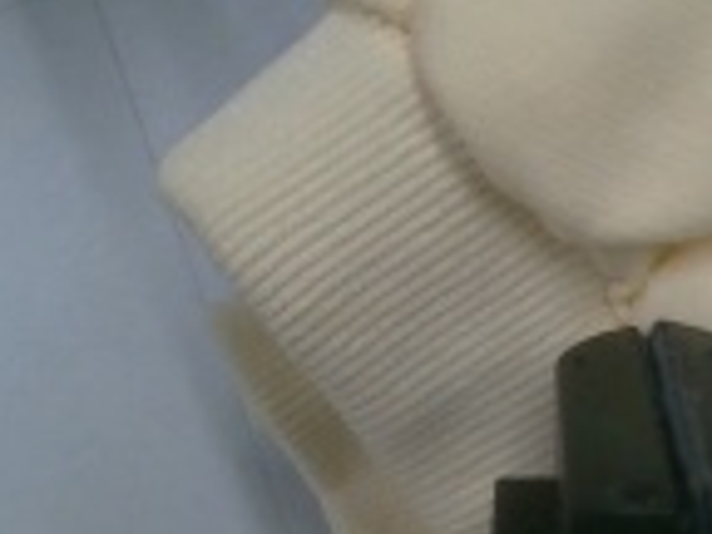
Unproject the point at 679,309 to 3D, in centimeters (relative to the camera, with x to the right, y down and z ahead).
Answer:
(3.7, 0.5, 11.9)

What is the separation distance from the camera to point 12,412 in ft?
0.605

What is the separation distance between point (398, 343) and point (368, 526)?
1.42 inches

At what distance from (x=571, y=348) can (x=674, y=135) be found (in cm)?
2.5

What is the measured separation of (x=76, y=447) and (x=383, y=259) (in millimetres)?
86

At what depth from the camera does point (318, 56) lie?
0.373ft

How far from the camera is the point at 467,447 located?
12.0cm

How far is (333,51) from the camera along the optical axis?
0.370 ft

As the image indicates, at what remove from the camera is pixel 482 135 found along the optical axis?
0.338 ft

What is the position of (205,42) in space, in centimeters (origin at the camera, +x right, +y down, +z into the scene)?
(-2.8, -4.3, 22.0)

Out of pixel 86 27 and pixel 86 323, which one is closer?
pixel 86 323

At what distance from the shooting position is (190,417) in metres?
0.173

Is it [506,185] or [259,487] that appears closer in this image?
[506,185]

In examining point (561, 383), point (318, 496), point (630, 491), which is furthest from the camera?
point (318, 496)

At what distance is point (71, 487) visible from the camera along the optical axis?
0.561 ft

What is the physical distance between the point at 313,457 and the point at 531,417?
0.033 meters

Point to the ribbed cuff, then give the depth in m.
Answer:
(368, 284), 0.110 m

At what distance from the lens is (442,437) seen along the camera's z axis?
11.9cm
